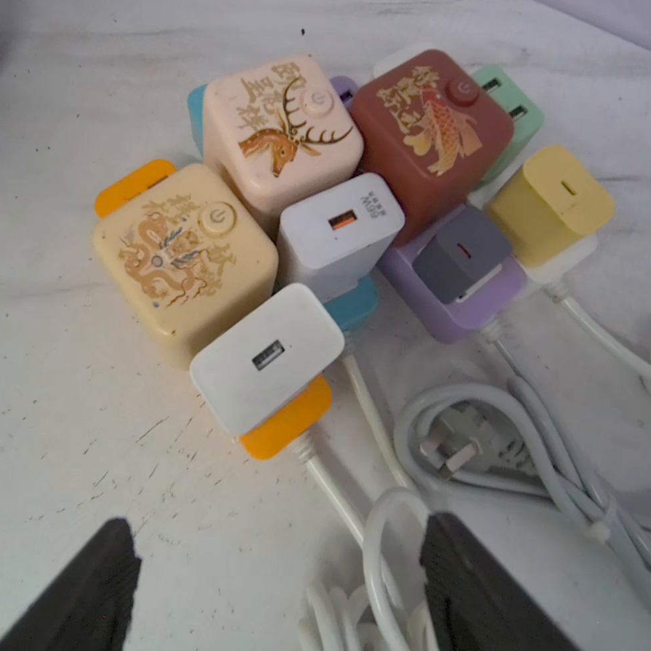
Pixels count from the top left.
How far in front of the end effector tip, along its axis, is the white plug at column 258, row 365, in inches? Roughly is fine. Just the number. 3
